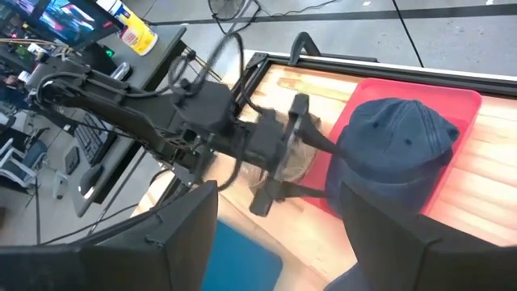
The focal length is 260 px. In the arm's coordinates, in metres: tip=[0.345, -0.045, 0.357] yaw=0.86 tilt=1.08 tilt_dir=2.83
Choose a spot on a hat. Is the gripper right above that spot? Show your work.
Hat: at (397, 138)
Spot straight below the gripper: (421, 283)
Offset right in the picture ≈ 0.036 m, after correcting for the viewing angle (in raw pixels, the point is left of the landing spot)
Offset up in the picture ≈ 0.176 m
Picture right, in the arm's axes = (cos(yaw), sin(yaw)) = (cos(0.86), sin(0.86)) = (0.652, 0.758)
Picture up, in the arm's axes = (-sin(yaw), cos(yaw)) = (-0.758, 0.652)
Move = offset right · picture right + offset up · picture up = 0.036 · (0.652, 0.758) + 0.176 · (-0.758, 0.652) = (-0.110, 0.142) m
Target = tip + move = (0.345, -0.045) + (-0.110, 0.142) = (0.235, 0.097) m
Length of the move = √((-0.110)² + 0.142²) = 0.180 m
Lined up (within 0.02 m)? 0.180 ≥ 0.02, so no
